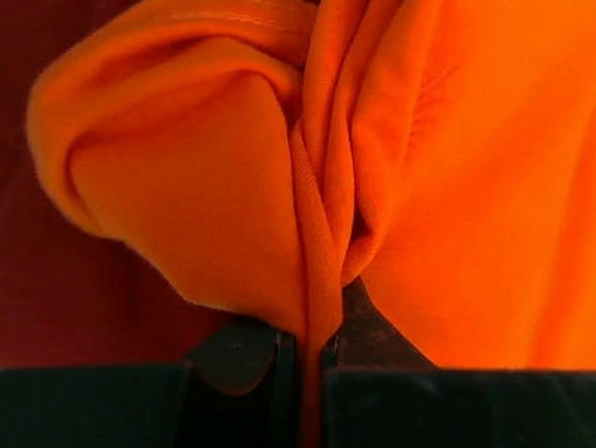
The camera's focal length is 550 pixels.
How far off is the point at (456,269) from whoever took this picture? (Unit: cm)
about 14.6 cm
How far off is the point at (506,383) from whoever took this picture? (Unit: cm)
about 3.3 cm
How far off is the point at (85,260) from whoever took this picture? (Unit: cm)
about 17.2 cm
